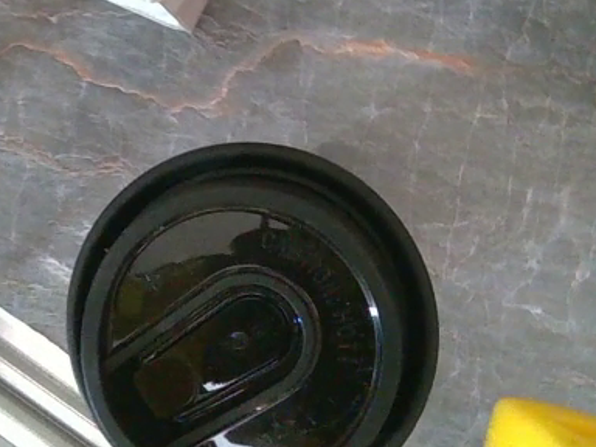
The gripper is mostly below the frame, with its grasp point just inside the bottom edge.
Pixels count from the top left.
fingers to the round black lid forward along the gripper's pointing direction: 1.6 inches
